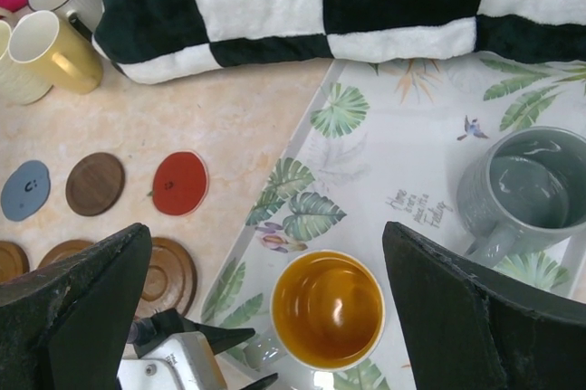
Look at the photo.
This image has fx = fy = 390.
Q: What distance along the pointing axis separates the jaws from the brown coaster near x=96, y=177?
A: Roughly 25.9 centimeters.
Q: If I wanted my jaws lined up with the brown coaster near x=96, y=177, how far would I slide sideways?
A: It comes to 23.9 centimeters to the left.
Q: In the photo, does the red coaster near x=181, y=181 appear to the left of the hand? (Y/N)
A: Y
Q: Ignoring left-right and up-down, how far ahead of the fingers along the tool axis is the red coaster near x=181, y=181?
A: 23.6 centimeters ahead.
